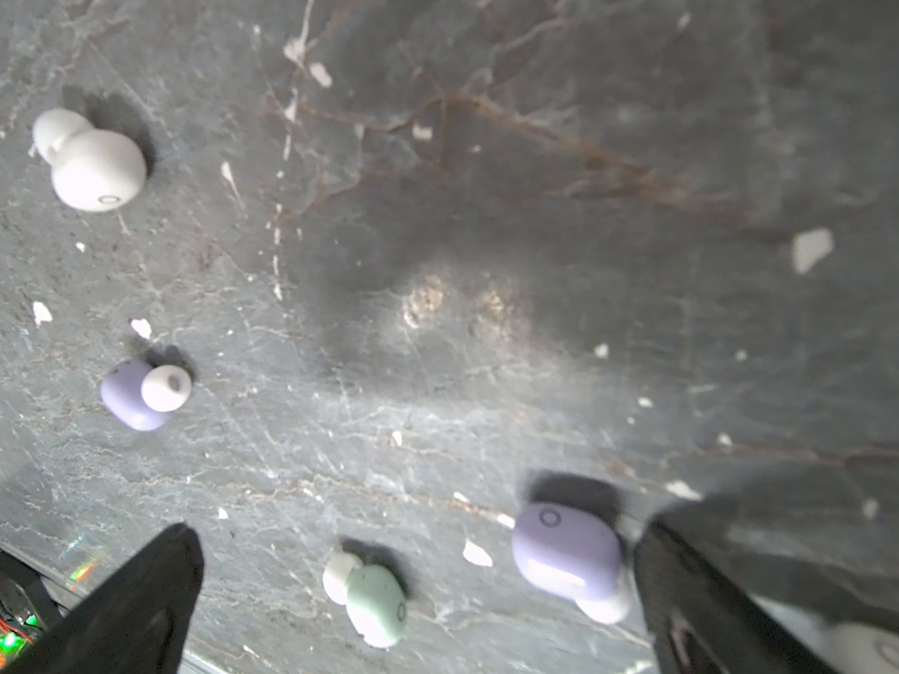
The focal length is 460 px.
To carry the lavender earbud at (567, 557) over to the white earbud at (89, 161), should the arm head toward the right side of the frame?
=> no
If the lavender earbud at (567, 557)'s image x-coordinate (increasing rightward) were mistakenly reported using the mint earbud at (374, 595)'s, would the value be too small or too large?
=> too small
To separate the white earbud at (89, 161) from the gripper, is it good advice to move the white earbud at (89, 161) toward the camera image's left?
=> yes
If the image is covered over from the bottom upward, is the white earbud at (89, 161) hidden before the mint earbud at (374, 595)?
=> no
